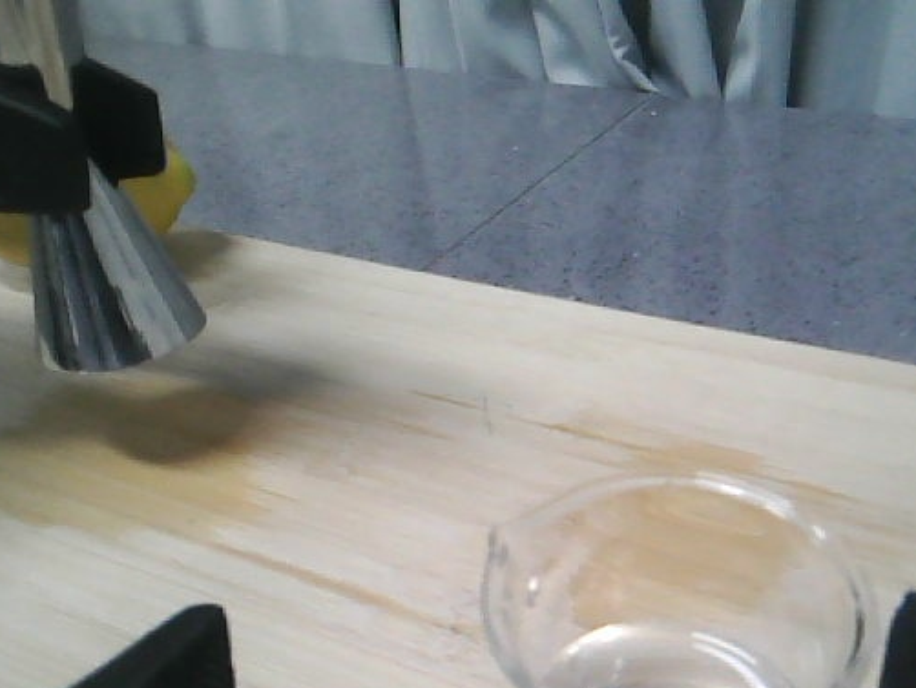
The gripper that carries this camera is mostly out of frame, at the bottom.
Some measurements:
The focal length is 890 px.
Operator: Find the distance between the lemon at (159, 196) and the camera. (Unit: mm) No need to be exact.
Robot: ~323mm
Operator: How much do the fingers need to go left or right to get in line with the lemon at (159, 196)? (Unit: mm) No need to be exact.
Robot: 145mm to the left
